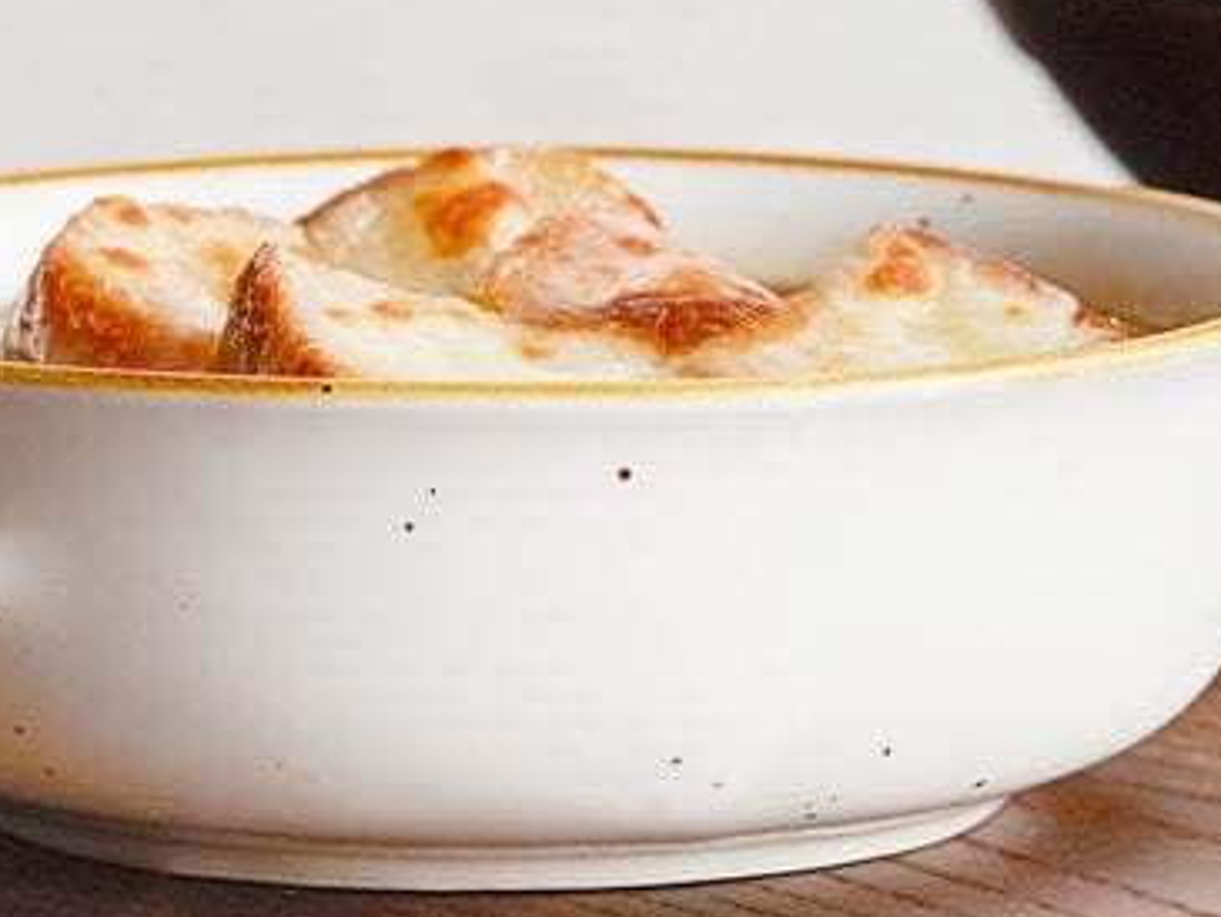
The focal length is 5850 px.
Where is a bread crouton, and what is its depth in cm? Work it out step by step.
Position in the image: (403, 332)
Opposite edges: (232, 312), (670, 366)
Size in pixels = sqrt((670 - 232)^2 + (366 - 312)^2) = 441 px
Physical size: about 3.7 cm
Distance from the camera = focal length * physical size / size in pixels = 5850 * 3.7 / 441 = 49.1 cm
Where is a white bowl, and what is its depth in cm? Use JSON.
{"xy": [493, 543], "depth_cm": 47.7}
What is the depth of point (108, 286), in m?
0.507
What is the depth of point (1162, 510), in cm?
50.2
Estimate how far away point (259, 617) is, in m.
0.482
